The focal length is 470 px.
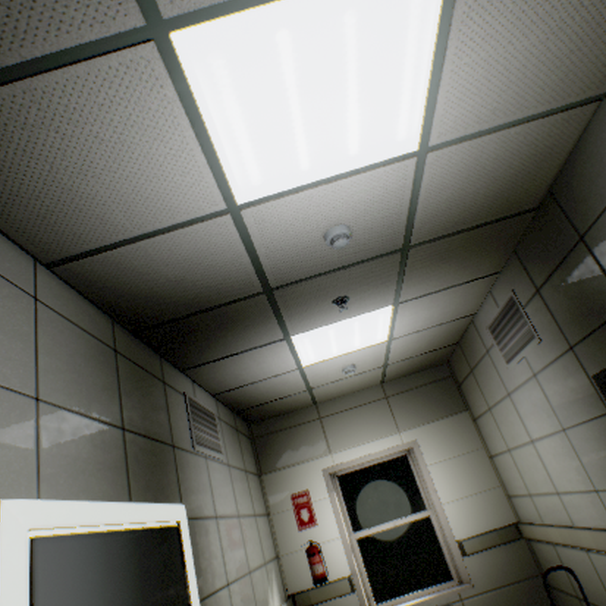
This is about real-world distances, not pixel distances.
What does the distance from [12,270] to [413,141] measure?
195 centimetres

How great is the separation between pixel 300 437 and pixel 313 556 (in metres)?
1.45

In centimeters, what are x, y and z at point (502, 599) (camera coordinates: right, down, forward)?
(235, 346, 583)

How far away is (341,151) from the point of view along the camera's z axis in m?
2.18

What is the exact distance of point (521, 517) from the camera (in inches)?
233

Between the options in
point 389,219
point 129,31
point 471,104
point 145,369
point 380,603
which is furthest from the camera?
point 380,603

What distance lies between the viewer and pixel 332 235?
2.74 m

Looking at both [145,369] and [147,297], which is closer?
[147,297]

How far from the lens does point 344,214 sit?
2669 millimetres

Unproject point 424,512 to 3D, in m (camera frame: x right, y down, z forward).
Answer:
(1.58, 2.71, 6.36)

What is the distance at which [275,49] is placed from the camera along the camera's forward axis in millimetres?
1598

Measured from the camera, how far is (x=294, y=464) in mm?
6643

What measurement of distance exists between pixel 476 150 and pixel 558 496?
3.75 m

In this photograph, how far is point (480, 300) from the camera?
4.76m

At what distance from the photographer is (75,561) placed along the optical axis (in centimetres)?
193

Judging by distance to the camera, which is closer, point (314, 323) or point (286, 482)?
point (314, 323)

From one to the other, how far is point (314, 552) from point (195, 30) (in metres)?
6.06

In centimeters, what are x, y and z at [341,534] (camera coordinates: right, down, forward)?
(48, 294, 624)

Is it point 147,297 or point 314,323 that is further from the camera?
point 314,323

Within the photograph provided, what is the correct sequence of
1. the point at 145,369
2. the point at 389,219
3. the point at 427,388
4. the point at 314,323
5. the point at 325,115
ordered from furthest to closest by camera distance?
the point at 427,388 > the point at 314,323 > the point at 145,369 > the point at 389,219 > the point at 325,115

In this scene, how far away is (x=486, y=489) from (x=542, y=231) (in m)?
4.16

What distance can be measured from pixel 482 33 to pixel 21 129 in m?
1.77

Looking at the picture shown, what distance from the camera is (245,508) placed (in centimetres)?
516
